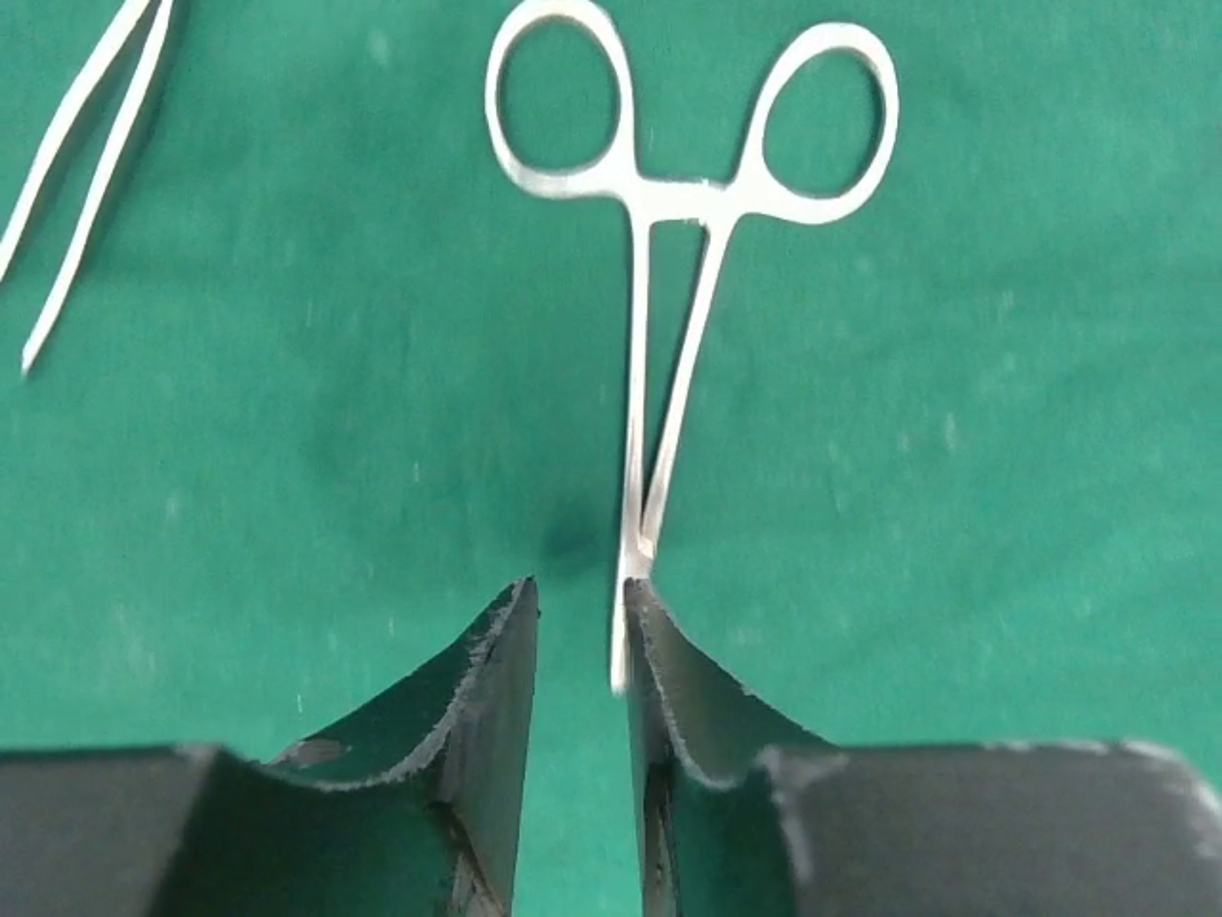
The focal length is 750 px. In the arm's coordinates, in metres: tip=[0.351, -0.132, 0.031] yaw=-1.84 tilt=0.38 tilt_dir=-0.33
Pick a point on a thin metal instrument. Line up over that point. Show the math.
Thin metal instrument: pixel (96, 191)
Where the gripper would land: (583, 548)
Error right in the image ≈ -0.080 m
Error up in the image ≈ 0.073 m
Image right, in the arm's axes = (cos(yaw), sin(yaw)) = (cos(-1.84), sin(-1.84)) = (-0.266, -0.964)
Image up, in the arm's axes = (-sin(yaw), cos(yaw)) = (0.964, -0.266)
Move = error right × image right + error up × image up = -0.080 × (-0.266, -0.964) + 0.073 × (0.964, -0.266) = (0.092, 0.058) m
New position = tip + move = (0.351, -0.132) + (0.092, 0.058) = (0.443, -0.074) m
Length of the move = √(0.092² + 0.058²) = 0.109 m
Already lined up (within 0.02 m)? 0.109 ≥ 0.02, so no
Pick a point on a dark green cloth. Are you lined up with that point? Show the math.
Dark green cloth: pixel (319, 411)
Where the gripper would land: (583, 548)
Error right in the image ≈ -0.051 m
Error up in the image ≈ 0.033 m
Image right, in the arm's axes = (cos(yaw), sin(yaw)) = (cos(-1.84), sin(-1.84)) = (-0.266, -0.964)
Image up, in the arm's axes = (-sin(yaw), cos(yaw)) = (0.964, -0.266)
Move = error right × image right + error up × image up = -0.051 × (-0.266, -0.964) + 0.033 × (0.964, -0.266) = (0.045, 0.040) m
New position = tip + move = (0.351, -0.132) + (0.045, 0.040) = (0.396, -0.092) m
Length of the move = √(0.045² + 0.040²) = 0.060 m
Lined up (within 0.02 m)? 0.060 ≥ 0.02, so no
